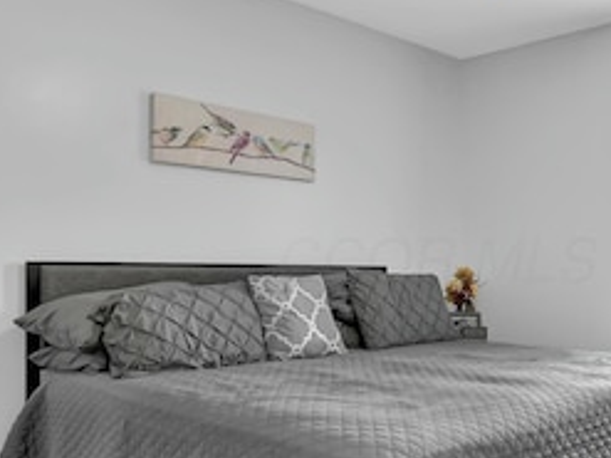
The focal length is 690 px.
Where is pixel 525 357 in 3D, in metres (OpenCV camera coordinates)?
(0.96, 0.56, 2.83)

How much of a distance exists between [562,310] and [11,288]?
2.94 meters

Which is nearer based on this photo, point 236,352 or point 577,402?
point 577,402

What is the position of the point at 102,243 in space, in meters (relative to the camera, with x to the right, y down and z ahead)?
(-0.86, 0.07, 3.31)

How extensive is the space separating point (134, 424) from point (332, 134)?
2.29m

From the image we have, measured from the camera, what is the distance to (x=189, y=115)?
11.6 feet

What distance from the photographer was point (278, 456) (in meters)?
1.69

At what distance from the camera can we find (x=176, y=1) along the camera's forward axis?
3547 millimetres

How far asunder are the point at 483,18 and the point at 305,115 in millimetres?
1188

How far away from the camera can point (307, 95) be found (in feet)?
13.2

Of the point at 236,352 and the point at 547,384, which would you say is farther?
the point at 236,352

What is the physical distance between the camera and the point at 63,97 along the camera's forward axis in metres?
3.24

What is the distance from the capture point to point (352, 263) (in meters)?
4.20

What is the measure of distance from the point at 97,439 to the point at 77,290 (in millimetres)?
849

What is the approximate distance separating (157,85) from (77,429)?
1.64 meters

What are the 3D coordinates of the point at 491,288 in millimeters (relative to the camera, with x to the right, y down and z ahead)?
(1289, 409, 4564)

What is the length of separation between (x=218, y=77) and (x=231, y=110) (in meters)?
0.17

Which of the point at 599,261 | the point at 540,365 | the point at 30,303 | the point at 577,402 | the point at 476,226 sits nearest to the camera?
the point at 577,402

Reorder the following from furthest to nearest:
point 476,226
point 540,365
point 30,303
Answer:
1. point 476,226
2. point 30,303
3. point 540,365

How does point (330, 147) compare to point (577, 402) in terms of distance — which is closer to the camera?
point (577, 402)

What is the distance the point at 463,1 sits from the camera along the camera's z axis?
12.3 feet

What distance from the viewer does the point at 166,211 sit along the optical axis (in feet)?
11.5

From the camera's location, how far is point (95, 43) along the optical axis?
3332mm
